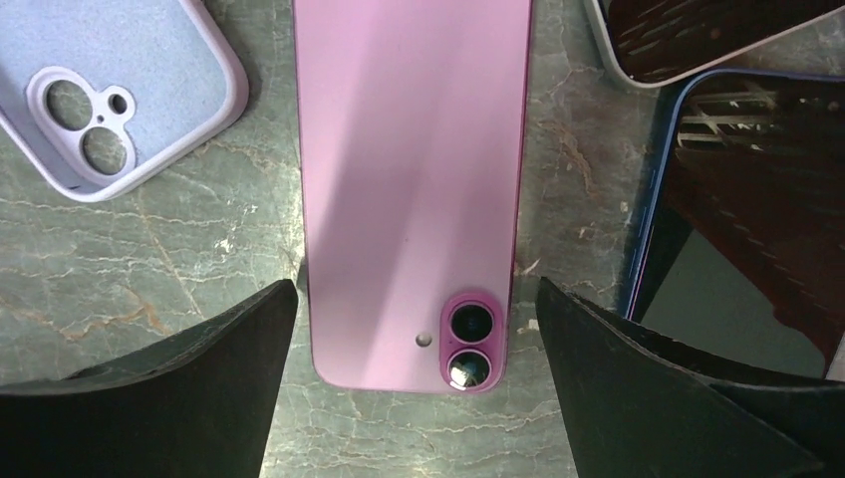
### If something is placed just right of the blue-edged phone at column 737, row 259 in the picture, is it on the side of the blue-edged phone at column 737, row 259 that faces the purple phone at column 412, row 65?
No.

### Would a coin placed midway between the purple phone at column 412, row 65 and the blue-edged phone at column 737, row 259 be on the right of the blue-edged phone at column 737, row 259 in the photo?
No.

